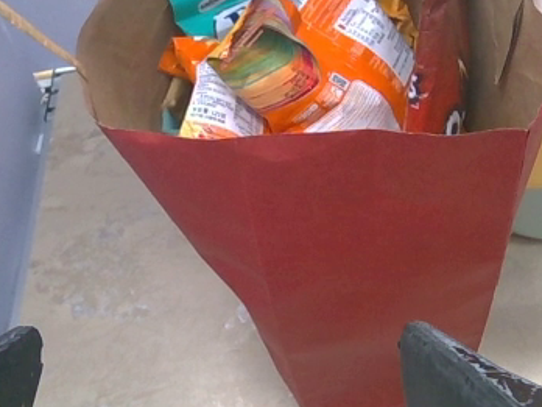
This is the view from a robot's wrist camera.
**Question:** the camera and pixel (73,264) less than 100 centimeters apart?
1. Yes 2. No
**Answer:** 1

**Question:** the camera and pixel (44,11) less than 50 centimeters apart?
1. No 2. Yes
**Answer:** 1

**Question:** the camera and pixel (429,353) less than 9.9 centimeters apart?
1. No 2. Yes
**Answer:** 1

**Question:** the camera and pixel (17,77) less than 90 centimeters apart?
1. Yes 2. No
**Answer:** 1

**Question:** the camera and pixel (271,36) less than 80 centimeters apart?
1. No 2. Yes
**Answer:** 2

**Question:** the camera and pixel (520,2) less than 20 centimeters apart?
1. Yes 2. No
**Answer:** 2

